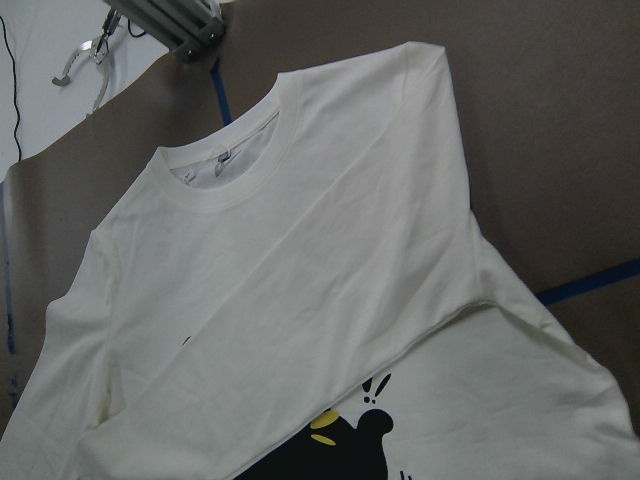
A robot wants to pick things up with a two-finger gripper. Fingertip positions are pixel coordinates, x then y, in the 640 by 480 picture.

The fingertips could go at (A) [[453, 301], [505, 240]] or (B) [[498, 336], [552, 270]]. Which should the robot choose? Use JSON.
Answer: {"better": "B", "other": "misses"}

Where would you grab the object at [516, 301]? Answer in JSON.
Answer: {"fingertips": [[508, 330], [547, 282]]}

